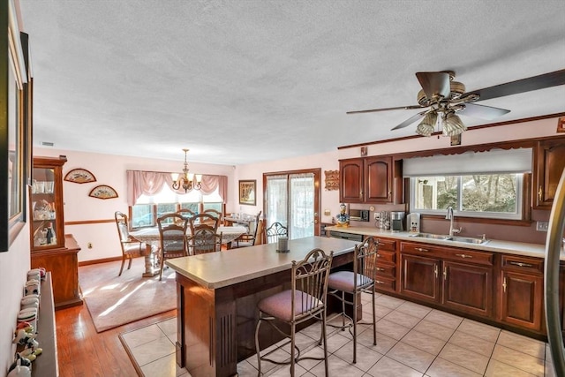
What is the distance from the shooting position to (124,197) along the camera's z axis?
5.74 meters

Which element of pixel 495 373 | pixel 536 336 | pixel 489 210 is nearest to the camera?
pixel 495 373

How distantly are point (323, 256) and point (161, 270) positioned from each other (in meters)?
3.37

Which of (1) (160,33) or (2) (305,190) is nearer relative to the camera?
(1) (160,33)

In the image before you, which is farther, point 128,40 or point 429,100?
point 429,100

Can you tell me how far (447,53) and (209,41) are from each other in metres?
1.38

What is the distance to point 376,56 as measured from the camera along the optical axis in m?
1.63

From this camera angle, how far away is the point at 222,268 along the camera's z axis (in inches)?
82.0

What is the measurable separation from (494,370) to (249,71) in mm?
3076

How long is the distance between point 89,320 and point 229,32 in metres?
3.43

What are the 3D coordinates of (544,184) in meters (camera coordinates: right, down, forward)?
(2.76, -0.05, 2.84)

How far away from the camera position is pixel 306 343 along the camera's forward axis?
102 inches

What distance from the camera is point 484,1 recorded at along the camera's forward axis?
1.18 metres

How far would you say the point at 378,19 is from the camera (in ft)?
4.26

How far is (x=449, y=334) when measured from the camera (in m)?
2.79

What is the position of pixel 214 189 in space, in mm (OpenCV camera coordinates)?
(-1818, 23, 7141)

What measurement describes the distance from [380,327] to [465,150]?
242 cm

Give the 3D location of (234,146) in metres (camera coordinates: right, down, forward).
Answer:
(-0.81, -0.71, 4.53)

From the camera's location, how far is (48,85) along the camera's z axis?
2047mm

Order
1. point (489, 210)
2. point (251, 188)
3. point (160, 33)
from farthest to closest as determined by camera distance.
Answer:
1. point (251, 188)
2. point (489, 210)
3. point (160, 33)

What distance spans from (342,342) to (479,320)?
167 centimetres

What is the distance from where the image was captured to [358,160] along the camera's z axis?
444cm

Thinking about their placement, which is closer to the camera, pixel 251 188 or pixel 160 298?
pixel 160 298
